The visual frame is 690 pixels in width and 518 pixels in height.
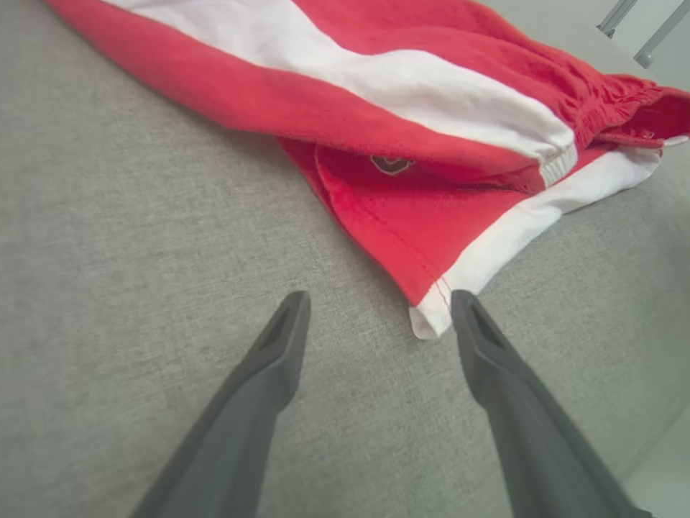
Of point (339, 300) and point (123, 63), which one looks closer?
point (339, 300)

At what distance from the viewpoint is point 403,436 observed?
123 millimetres

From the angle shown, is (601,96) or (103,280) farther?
(601,96)

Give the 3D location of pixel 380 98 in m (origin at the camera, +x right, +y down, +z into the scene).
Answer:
(0.014, -0.062, 0.138)

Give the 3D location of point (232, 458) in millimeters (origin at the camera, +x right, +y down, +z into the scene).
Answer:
(-19, 34, 61)

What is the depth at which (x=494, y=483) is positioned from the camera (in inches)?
4.87

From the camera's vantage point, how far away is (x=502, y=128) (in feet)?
0.489

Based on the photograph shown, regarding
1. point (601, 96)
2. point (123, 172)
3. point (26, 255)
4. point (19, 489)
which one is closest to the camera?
point (19, 489)

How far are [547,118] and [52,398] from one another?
0.661 ft

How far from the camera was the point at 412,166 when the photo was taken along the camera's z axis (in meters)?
0.163

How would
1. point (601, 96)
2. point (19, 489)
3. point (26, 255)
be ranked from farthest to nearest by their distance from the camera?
point (601, 96)
point (26, 255)
point (19, 489)

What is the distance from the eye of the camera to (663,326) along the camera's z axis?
19.3 centimetres

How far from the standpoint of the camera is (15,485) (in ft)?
0.297

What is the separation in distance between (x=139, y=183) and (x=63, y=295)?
4.7cm

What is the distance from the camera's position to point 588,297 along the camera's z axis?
18.3 centimetres

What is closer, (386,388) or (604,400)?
(386,388)

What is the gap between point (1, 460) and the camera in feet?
0.302

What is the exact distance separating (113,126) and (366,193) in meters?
0.102

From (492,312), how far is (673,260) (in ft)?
0.607

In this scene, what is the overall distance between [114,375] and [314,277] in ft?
0.226

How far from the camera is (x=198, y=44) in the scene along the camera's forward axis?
14.7 centimetres

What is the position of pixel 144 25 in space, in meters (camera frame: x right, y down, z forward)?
(-0.079, -0.093, 0.149)

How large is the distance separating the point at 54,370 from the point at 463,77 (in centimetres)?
17.2
